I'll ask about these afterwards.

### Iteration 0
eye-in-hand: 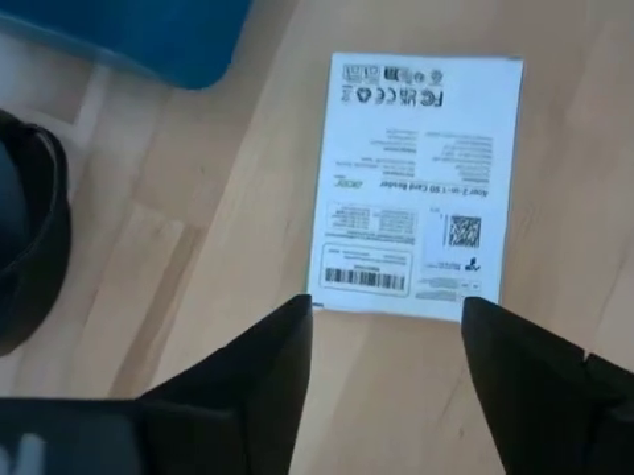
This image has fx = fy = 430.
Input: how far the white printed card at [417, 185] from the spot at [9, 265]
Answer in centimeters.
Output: Approx. 19.4 centimetres

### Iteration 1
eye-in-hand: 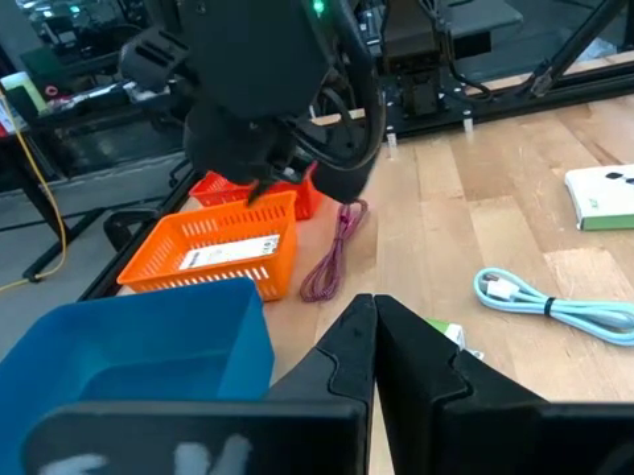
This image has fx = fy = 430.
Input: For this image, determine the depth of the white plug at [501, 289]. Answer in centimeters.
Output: Approx. 30.6 centimetres

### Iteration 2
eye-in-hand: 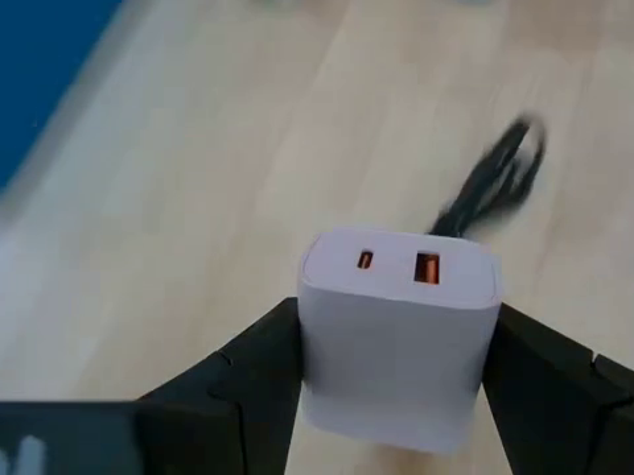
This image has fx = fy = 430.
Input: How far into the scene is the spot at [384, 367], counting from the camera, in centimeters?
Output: Approx. 9.0 centimetres
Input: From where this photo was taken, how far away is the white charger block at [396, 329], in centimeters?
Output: Approx. 8.4 centimetres
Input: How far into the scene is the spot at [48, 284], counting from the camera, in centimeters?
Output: Approx. 23.7 centimetres

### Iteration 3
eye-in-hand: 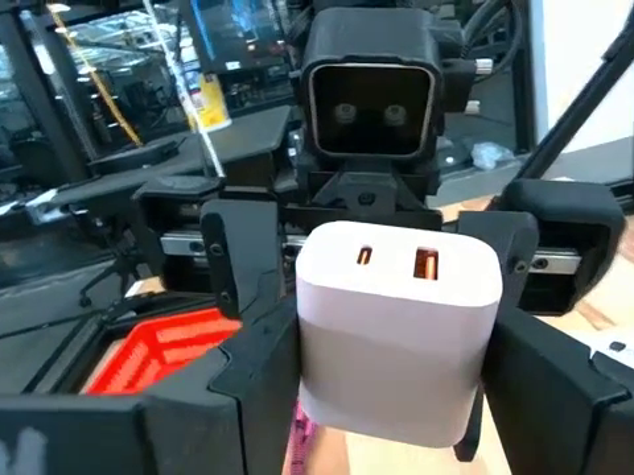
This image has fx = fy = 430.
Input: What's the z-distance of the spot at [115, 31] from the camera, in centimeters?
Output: Approx. 298.4 centimetres
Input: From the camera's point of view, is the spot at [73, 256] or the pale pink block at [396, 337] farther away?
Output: The spot at [73, 256]
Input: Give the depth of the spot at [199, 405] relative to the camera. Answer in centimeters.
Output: Approx. 5.3 centimetres

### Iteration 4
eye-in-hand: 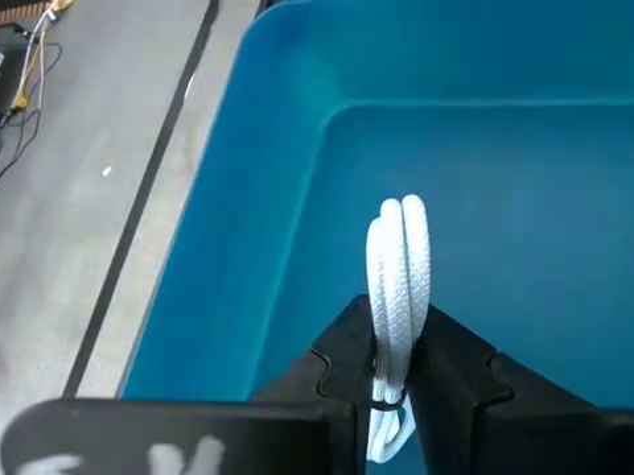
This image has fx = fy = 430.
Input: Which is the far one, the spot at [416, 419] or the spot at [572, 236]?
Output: The spot at [572, 236]
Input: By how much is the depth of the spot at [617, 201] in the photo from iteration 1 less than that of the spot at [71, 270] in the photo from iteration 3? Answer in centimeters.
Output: 290.8 centimetres
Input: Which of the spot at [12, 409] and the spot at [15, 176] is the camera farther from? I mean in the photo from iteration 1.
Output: The spot at [15, 176]
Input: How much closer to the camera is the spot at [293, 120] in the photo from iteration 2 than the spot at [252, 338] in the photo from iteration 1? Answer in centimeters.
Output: 4.1 centimetres
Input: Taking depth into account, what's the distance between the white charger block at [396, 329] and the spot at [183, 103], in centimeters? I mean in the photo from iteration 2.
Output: Approx. 22.9 centimetres
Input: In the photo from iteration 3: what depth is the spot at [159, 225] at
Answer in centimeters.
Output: Approx. 18.3 centimetres
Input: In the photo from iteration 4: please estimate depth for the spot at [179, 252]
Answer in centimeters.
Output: Approx. 17.4 centimetres
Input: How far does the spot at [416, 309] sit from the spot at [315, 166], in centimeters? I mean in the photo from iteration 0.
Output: Approx. 8.3 centimetres
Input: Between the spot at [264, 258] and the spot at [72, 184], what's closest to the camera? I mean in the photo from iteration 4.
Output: The spot at [264, 258]
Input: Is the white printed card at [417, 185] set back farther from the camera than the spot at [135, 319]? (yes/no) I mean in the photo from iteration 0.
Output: No
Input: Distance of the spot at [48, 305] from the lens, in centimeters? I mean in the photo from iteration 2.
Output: Approx. 23.2 centimetres
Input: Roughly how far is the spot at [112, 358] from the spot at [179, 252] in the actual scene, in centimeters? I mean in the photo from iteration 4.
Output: Approx. 154.3 centimetres
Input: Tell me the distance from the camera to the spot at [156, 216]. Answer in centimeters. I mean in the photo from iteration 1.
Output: Approx. 56.5 centimetres
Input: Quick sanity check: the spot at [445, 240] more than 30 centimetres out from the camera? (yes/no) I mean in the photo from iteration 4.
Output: No
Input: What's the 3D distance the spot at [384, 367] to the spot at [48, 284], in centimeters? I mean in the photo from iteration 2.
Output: Approx. 21.7 centimetres
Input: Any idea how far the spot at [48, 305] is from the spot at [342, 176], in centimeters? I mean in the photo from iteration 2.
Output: Approx. 17.1 centimetres
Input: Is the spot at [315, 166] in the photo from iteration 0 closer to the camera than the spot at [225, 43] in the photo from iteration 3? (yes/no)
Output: Yes
